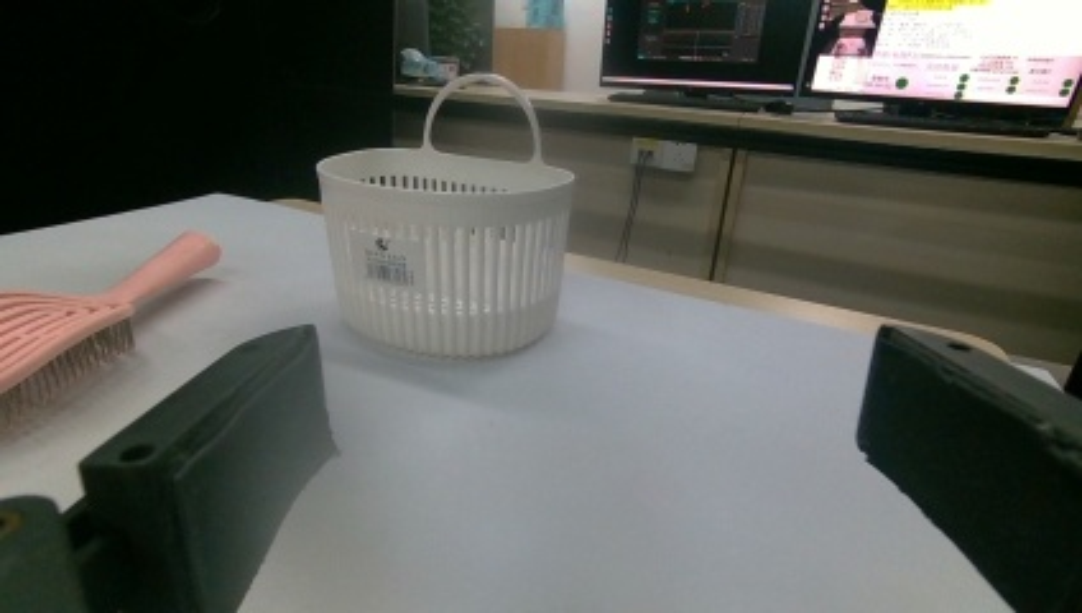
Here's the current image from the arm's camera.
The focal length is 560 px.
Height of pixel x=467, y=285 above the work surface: 0.05 meters.
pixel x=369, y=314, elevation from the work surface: 0.02 meters.
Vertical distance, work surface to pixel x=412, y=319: 0.03 meters.
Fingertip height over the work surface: 0.11 meters.
